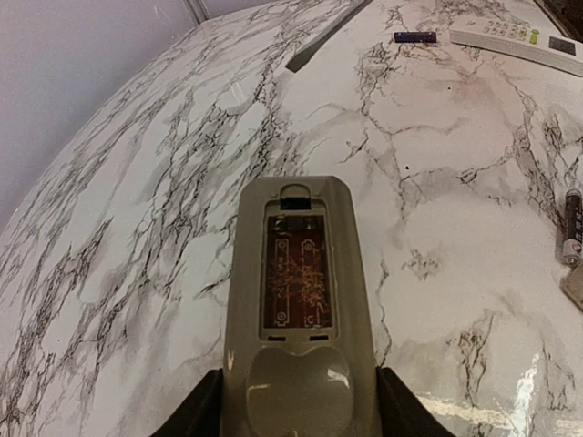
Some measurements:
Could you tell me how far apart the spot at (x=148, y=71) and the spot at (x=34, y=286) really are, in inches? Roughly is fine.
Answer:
~17 inches
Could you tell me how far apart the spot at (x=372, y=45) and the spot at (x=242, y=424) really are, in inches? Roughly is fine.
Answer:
~13 inches
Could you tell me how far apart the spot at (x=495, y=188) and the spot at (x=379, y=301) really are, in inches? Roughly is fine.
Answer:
~3 inches
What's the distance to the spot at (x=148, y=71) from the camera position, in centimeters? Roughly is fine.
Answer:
~48 centimeters
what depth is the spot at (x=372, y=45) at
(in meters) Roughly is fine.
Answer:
~0.27 meters
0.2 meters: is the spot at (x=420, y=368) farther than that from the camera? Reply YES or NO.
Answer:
NO
